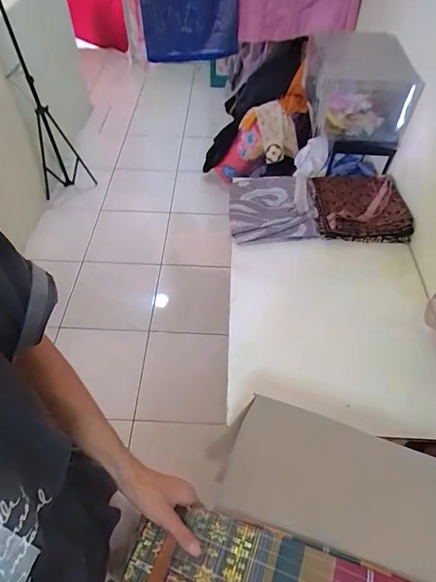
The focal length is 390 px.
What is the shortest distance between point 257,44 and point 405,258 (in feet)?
4.92

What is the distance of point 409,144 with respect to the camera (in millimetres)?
1119

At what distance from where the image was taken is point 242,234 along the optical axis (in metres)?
1.09

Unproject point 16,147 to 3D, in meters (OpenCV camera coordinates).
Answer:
(-0.998, -0.713, 1.934)

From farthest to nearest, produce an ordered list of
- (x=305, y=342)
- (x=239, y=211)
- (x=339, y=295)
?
(x=239, y=211)
(x=339, y=295)
(x=305, y=342)

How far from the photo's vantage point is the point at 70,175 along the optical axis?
2.30 meters

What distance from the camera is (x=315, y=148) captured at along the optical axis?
139.2 cm

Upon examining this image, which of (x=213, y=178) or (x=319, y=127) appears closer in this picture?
(x=319, y=127)

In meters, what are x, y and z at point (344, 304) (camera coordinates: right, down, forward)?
(0.326, 0.034, 1.005)

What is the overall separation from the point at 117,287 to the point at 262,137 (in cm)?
112.6

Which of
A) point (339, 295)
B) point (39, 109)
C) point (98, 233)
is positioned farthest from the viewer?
point (98, 233)

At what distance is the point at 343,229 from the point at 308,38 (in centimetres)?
97.3

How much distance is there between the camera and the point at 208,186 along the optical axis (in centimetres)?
247.4

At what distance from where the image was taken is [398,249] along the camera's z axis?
3.568 ft

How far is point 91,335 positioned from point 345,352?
4.396ft

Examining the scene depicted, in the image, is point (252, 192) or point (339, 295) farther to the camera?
point (252, 192)

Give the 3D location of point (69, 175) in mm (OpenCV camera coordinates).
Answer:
(-876, -680, 2300)

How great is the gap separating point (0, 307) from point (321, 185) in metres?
1.02

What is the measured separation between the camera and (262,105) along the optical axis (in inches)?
77.62

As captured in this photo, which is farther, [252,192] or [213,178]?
[213,178]

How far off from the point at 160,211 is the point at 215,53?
92.2cm

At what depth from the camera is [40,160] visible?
2.10 meters

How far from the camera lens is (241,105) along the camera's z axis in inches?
85.36
